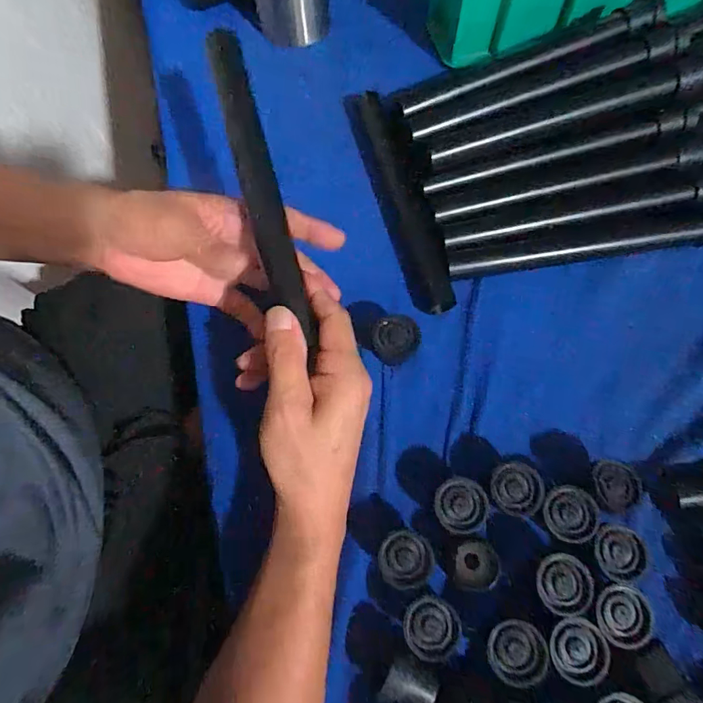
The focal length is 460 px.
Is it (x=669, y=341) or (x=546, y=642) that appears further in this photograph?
(x=669, y=341)

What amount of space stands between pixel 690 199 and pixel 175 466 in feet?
1.630

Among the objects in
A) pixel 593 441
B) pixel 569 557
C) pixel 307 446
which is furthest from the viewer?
pixel 593 441

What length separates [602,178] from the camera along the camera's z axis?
1.283ft

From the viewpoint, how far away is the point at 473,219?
1.262ft

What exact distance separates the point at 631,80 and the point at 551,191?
0.110 meters

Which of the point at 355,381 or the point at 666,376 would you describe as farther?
the point at 666,376

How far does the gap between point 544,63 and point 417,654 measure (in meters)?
0.467

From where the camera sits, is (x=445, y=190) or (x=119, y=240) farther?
(x=445, y=190)

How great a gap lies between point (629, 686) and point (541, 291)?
0.268 m

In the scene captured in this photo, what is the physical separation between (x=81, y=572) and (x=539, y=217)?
429mm

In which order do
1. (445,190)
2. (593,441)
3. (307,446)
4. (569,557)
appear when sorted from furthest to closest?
(445,190) > (593,441) > (569,557) > (307,446)

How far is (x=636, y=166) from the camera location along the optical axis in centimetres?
39.1

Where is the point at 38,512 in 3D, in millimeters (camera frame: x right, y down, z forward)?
(-206, 106, 301)

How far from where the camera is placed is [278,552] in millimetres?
266

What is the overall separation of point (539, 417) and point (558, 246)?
0.462 feet

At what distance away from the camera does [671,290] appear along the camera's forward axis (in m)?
0.369

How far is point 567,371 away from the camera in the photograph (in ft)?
1.192

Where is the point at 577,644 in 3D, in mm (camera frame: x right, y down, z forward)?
(136, 176, 275)

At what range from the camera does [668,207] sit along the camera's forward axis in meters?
0.378

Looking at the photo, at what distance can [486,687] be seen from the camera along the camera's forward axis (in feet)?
0.892

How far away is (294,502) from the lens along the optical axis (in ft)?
0.860

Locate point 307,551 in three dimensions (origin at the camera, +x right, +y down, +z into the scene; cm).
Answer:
(-2.5, 11.5, 26.2)
